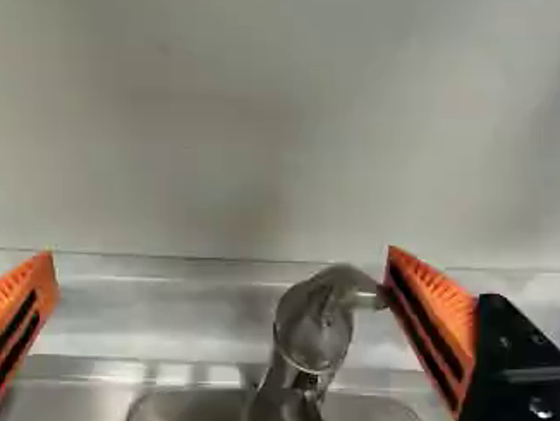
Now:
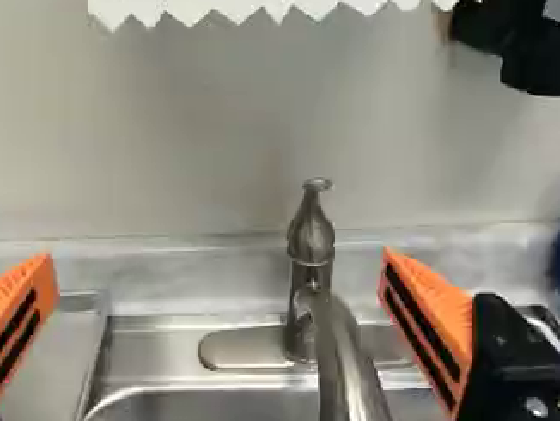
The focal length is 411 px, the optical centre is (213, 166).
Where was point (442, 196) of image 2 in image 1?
[491, 236]
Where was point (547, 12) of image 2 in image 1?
out of view
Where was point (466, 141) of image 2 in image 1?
[555, 171]
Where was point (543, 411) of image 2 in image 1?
on the gripper
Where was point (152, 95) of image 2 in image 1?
[59, 48]
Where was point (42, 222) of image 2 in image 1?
out of view
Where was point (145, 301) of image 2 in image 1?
[57, 334]
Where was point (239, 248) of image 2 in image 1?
[195, 282]
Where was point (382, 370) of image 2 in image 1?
out of view
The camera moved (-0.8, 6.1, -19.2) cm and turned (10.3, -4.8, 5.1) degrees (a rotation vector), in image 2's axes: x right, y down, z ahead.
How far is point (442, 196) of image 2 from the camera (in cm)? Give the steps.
Match in image 1: (491, 236)
Lens distortion: small
With the camera's turn undone = (491, 236) rotated by (-10.3, 4.8, -5.1) degrees = (568, 293)
Parallax in x = 568 - 442 = 126 px
Pixels from centre = 568 - 213 = 355 px
Depth = (focal length * move right - pixels from centre * move ahead) / parallax = (411 * (-0.8) - 355 * (-19.2)) / 126 = (-328.8 - (-6816)) / 126 = 6487.2 / 126 = 51.5 cm
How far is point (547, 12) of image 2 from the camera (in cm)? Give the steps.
Match in image 1: out of view, so can't triangulate
Depth by eye: about 31.1 cm
